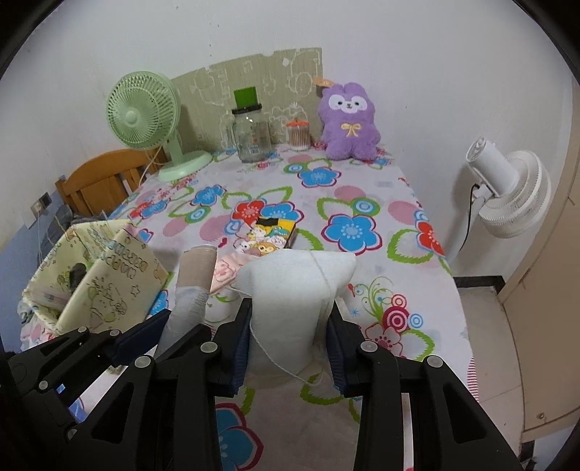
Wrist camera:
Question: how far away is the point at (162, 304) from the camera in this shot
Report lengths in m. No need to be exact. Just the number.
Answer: 0.24

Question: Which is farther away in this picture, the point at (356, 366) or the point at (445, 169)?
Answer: point at (445, 169)

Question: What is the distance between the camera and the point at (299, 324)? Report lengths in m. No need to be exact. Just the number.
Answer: 0.10

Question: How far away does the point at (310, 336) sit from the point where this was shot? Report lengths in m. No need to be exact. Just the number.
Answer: 0.10

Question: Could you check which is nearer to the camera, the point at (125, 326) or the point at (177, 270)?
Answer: point at (125, 326)

